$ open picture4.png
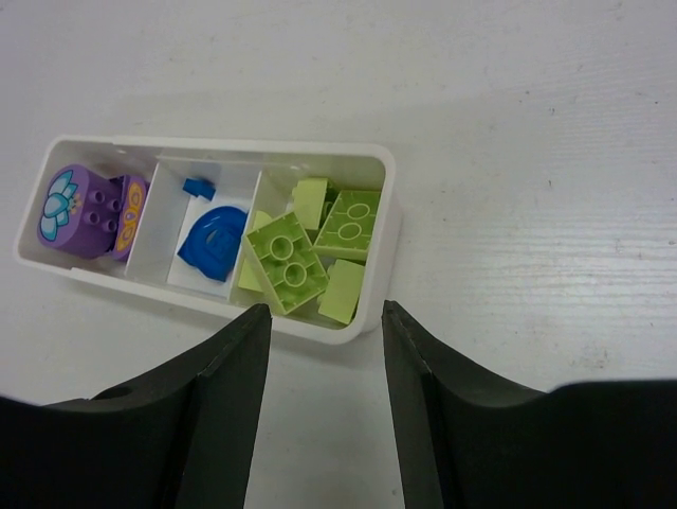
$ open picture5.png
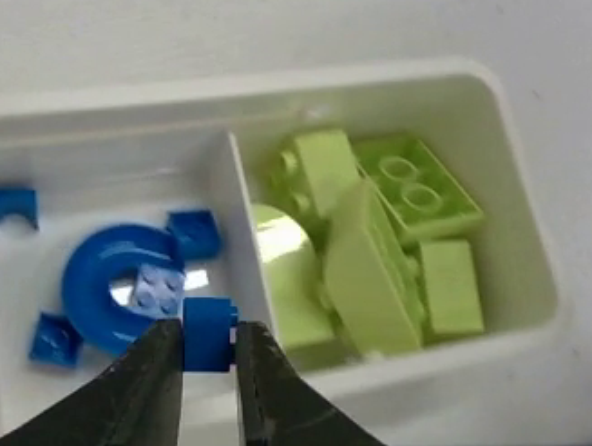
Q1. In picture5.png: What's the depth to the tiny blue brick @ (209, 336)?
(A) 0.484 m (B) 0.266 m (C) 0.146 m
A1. (C) 0.146 m

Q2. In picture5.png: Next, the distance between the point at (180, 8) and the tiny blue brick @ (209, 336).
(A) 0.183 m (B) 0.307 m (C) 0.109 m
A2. (A) 0.183 m

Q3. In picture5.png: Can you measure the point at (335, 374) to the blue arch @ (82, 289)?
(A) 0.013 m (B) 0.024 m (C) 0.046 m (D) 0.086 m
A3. (D) 0.086 m

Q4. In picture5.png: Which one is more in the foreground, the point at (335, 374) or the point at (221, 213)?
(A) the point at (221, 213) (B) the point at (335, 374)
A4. (B) the point at (335, 374)

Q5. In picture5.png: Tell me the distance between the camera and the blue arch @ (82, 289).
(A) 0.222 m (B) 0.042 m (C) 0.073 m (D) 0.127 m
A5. (A) 0.222 m

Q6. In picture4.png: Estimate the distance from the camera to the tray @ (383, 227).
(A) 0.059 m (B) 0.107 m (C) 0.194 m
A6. (C) 0.194 m

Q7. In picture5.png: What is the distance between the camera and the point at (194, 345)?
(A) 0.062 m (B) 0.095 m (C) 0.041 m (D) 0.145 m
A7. (D) 0.145 m

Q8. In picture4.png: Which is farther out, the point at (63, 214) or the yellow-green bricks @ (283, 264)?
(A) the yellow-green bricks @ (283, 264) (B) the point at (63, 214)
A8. (B) the point at (63, 214)

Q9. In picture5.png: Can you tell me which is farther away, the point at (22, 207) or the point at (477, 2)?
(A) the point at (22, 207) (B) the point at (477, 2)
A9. (B) the point at (477, 2)

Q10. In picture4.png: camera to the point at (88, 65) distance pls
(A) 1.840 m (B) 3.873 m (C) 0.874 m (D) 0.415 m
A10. (D) 0.415 m

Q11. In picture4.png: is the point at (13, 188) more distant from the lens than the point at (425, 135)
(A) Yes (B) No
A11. (A) Yes

